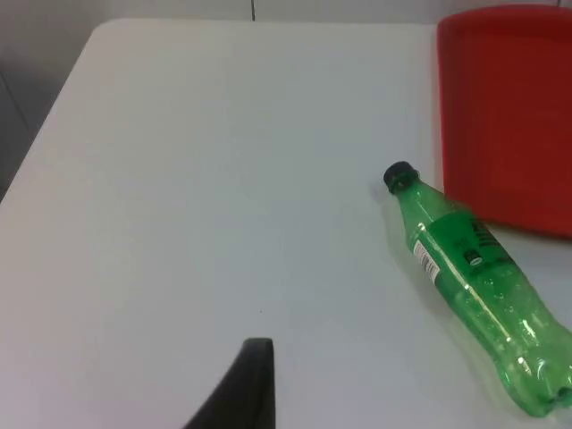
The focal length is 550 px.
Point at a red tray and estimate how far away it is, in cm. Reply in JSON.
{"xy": [505, 55], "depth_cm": 68.4}
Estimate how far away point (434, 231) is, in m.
0.447
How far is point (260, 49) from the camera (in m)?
0.706
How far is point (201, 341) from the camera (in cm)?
44.1
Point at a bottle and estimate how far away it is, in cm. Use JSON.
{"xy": [479, 281], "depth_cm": 41.2}
